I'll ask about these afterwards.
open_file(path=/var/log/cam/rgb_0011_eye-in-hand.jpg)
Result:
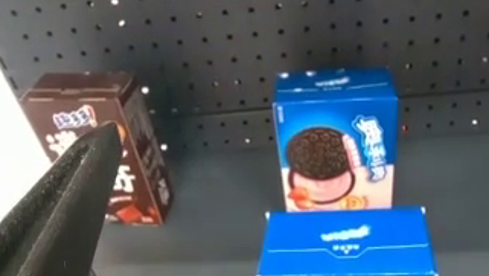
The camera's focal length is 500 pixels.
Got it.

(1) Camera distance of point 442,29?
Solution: 484mm.
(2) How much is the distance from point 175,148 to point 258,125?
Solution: 106mm.
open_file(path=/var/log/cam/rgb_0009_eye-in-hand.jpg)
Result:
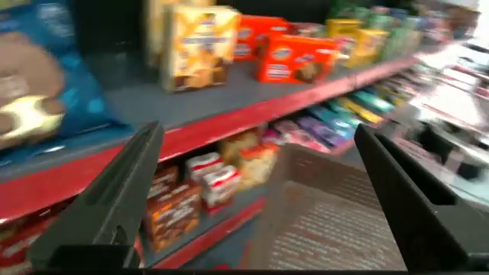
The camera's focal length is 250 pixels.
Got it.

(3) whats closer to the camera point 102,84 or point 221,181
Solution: Point 102,84.
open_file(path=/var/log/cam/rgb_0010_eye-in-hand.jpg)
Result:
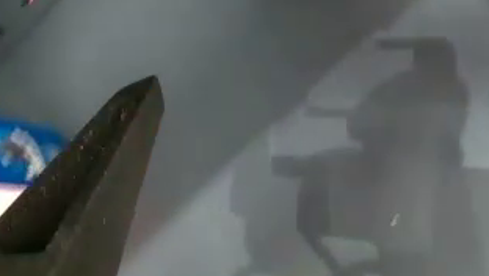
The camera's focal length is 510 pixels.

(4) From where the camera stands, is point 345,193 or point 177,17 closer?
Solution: Point 345,193.
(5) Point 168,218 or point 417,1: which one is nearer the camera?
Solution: Point 417,1.
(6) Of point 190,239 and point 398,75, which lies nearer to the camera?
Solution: Point 398,75.
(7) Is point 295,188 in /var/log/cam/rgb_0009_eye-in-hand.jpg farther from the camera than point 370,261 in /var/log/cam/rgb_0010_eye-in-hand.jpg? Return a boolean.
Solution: True
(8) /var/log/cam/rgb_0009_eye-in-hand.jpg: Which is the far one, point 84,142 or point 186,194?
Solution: Point 186,194.
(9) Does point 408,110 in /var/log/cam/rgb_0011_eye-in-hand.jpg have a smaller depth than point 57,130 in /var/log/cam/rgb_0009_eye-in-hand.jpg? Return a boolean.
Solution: False
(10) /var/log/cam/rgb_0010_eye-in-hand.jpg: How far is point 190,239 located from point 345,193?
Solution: 83mm.
